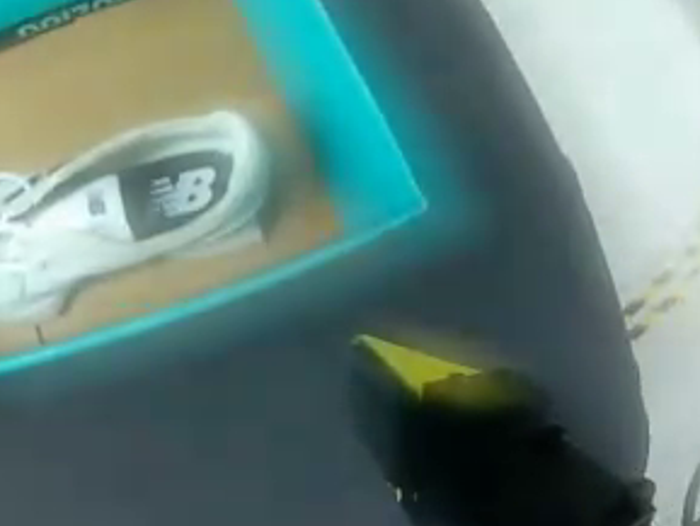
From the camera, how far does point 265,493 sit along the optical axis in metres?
0.381

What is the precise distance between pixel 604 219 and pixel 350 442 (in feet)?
4.119

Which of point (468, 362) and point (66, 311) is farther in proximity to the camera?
point (468, 362)

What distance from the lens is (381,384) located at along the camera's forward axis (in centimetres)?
10.5

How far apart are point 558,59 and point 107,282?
1.464 m

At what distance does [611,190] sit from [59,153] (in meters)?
1.464

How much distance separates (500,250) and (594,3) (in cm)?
149.9

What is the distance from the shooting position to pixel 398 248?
16.33 inches

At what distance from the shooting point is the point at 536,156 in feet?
1.482

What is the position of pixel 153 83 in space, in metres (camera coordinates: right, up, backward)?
(-0.158, 0.146, -0.378)

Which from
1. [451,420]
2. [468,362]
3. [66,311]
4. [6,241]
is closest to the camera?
[451,420]

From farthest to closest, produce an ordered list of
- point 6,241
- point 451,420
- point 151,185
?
point 151,185
point 6,241
point 451,420

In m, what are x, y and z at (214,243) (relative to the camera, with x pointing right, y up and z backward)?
(-0.100, 0.014, -0.369)

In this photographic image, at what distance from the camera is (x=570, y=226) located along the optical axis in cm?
45.4

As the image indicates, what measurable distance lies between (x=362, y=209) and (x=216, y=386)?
171mm

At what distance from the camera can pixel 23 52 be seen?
0.352 meters

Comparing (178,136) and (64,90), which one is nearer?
(178,136)

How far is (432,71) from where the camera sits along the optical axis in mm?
435

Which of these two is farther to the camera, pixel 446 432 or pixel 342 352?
pixel 342 352

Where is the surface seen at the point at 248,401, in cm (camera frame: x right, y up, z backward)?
(-7.2, -10.7, -38.2)

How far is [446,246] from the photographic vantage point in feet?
1.391

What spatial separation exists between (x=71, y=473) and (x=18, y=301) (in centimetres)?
15.7

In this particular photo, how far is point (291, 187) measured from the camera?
391 millimetres
